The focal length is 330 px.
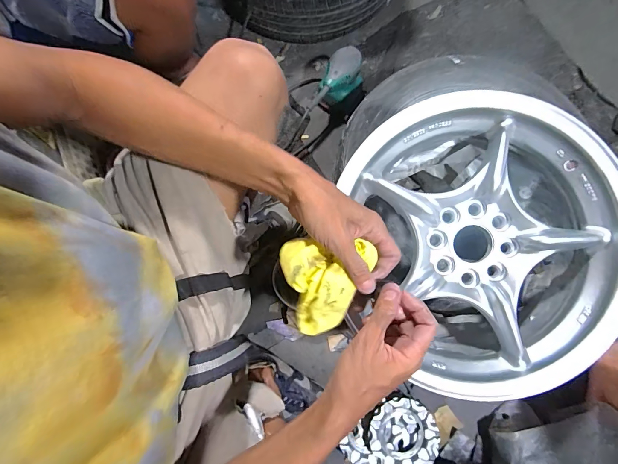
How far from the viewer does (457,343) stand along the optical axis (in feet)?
1.676

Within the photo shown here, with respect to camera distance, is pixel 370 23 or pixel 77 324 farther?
pixel 370 23

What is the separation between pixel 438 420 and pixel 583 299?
0.407 metres

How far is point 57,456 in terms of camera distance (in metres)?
0.203

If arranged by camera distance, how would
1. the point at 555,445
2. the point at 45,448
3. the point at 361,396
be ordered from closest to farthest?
the point at 45,448 < the point at 361,396 < the point at 555,445

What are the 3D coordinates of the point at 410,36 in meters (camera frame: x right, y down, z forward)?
(0.286, -0.538, 0.913)

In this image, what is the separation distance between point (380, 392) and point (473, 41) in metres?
0.992

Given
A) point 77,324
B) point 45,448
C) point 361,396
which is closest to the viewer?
point 45,448

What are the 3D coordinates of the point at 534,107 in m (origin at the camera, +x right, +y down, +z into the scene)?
(0.306, -0.167, 0.427)

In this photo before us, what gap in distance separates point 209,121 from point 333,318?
0.759 ft

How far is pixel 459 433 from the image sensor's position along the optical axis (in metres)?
0.650

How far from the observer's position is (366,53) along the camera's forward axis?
0.917 metres

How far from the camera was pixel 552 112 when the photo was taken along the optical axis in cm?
42.1

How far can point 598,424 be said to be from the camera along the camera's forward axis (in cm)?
58.8

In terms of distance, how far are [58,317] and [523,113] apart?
1.787 ft

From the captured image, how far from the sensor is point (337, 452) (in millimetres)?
664

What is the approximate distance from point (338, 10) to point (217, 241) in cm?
71.6

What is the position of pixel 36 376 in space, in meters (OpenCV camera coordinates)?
(-0.154, 0.083, 0.194)

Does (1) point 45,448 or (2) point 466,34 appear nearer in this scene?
(1) point 45,448

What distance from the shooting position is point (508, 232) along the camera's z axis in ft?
1.442

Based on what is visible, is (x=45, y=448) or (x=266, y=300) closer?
(x=45, y=448)

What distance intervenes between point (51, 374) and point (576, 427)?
84.7 cm

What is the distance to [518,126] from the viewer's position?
44.8cm
